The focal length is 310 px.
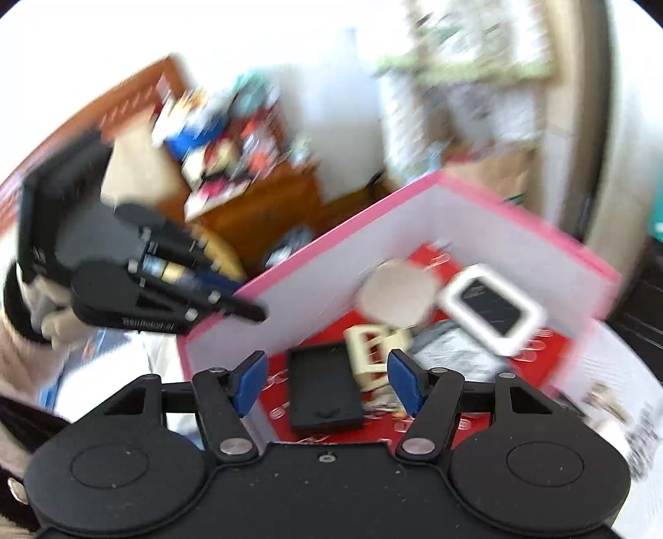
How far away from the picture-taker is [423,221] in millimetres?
336

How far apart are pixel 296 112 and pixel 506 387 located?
4.509 ft

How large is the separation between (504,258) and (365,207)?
1.379 m

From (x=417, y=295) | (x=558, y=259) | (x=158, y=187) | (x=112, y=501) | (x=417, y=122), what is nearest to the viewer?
(x=112, y=501)

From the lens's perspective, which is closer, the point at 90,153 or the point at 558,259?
the point at 90,153

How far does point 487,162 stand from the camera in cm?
84.6

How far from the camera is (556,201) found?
92.2cm

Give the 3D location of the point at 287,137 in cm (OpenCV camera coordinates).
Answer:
(-15.4, -56.1, 104.8)

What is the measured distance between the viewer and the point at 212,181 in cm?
100.0

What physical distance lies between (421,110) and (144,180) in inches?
40.25

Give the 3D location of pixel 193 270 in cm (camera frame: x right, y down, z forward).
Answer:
(-11.2, -1.4, 23.7)

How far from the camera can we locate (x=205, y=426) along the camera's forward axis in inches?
2.46

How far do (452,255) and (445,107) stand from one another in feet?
3.921

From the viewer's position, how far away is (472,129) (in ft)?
3.700

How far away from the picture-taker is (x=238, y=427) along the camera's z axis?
0.207 ft

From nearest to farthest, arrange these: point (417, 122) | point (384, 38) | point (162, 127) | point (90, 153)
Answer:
point (90, 153) → point (384, 38) → point (417, 122) → point (162, 127)

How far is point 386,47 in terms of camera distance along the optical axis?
1.830ft

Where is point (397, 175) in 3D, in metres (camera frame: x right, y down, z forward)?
(0.216, -0.355, 0.906)

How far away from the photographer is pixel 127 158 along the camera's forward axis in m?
0.924

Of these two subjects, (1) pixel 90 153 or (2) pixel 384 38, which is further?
(2) pixel 384 38

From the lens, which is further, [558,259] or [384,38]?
[384,38]

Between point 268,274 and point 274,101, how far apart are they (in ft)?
3.510

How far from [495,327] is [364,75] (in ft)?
4.409
